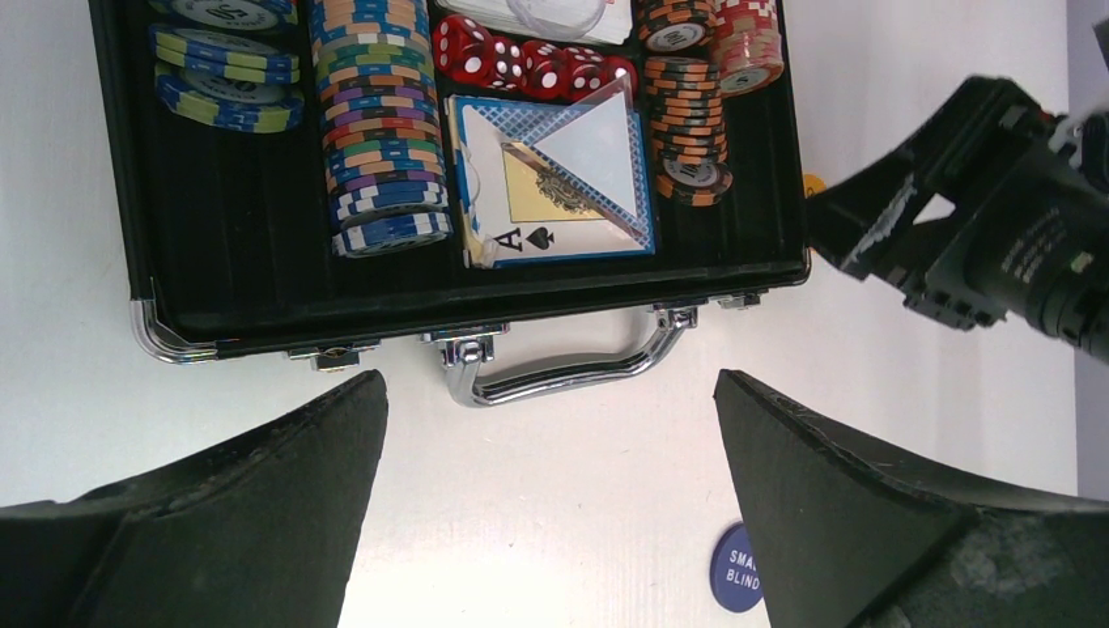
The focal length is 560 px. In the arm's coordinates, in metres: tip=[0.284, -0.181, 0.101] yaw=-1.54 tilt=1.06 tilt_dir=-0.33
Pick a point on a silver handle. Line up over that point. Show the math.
Silver handle: at (479, 391)
Where the gripper would land: (431, 374)
Offset right in the picture ≈ 0.019 m
Offset up in the picture ≈ -0.008 m
Picture right, in the arm's axes = (cos(yaw), sin(yaw)) = (cos(-1.54), sin(-1.54)) = (0.031, -1.000)
Picture up, in the arm's axes = (-sin(yaw), cos(yaw)) = (1.000, 0.031)
Move = offset right * picture right + offset up * picture up = 0.019 * (0.031, -1.000) + (-0.008) * (1.000, 0.031) = (-0.007, -0.019) m
Target = tip + move = (0.284, -0.181) + (-0.007, -0.019) = (0.277, -0.200) m
Distance to move = sqrt((-0.007)^2 + (-0.019)^2) = 0.02025 m
Lined up before moving (within 0.02 m)? 0.02025 >= 0.02, so no
